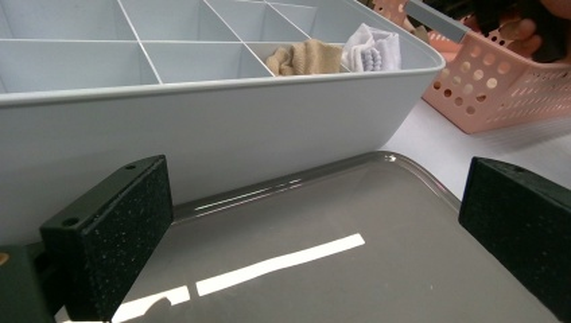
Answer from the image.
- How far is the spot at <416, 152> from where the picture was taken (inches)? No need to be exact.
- 10 in
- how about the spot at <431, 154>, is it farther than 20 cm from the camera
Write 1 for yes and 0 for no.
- 1
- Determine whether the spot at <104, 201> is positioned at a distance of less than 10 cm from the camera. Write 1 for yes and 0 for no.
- 1
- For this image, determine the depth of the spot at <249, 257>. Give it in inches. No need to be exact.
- 6 in
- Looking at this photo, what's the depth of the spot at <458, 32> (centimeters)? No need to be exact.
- 28 cm
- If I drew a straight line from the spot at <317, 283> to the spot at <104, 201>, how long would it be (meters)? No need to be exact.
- 0.11 m
